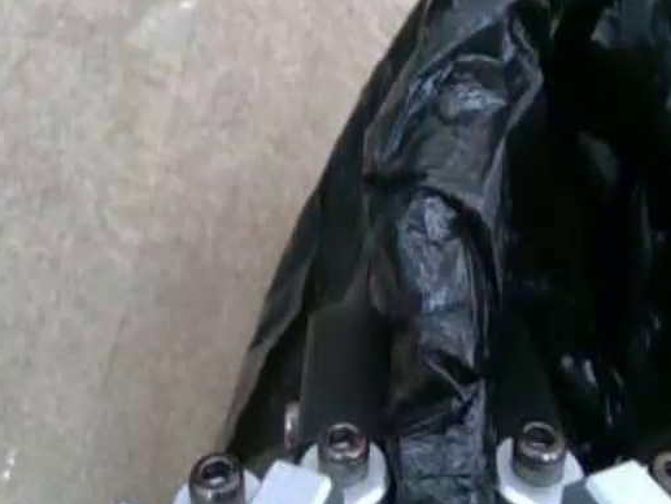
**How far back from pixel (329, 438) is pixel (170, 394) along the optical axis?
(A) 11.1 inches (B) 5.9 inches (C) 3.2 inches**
A

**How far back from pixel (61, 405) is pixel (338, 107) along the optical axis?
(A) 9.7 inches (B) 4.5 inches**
B

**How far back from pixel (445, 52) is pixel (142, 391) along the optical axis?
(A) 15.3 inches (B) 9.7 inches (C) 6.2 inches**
B

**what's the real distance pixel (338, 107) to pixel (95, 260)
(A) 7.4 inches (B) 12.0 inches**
A

